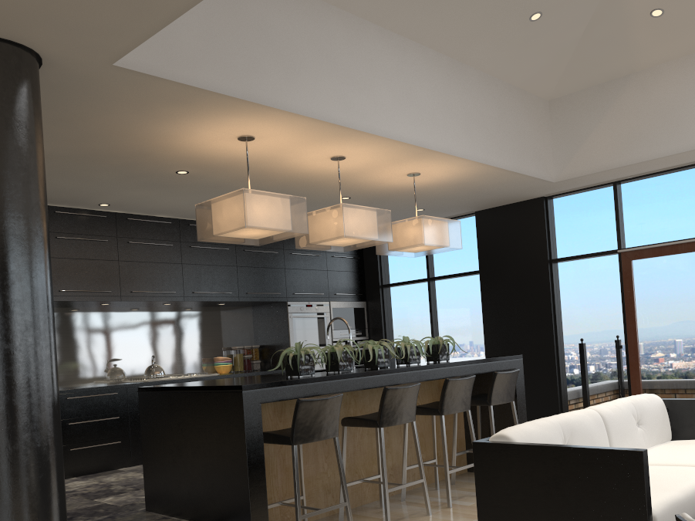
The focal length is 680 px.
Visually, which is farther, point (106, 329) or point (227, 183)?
point (106, 329)

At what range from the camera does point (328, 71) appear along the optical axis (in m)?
4.71

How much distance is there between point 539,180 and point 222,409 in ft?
13.8

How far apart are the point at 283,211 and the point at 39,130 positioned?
1.68 m

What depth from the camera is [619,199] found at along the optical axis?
703cm

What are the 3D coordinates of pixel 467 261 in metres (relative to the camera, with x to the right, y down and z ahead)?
(1.46, 0.01, 8.29)

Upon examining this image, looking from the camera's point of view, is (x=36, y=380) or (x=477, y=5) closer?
(x=36, y=380)

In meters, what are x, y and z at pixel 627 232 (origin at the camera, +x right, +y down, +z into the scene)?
(2.84, -0.28, 6.97)

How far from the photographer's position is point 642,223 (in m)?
6.87

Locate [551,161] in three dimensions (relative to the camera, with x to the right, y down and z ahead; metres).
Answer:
(2.02, -0.97, 6.90)

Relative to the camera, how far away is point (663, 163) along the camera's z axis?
6420 millimetres

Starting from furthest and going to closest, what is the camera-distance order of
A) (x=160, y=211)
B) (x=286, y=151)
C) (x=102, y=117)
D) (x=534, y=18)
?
(x=160, y=211) → (x=534, y=18) → (x=286, y=151) → (x=102, y=117)

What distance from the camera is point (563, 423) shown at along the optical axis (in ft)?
11.4

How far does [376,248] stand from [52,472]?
3.59 metres

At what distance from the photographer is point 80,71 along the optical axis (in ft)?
11.8

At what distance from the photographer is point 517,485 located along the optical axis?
118 inches

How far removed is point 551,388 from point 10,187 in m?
5.88

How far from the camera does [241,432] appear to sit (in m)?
3.79

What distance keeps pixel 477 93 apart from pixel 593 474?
158 inches

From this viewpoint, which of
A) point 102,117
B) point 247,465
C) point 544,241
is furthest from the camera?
point 544,241

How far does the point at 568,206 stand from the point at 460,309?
177 centimetres

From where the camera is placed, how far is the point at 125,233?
22.5 feet

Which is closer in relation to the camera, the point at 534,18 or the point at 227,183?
the point at 534,18
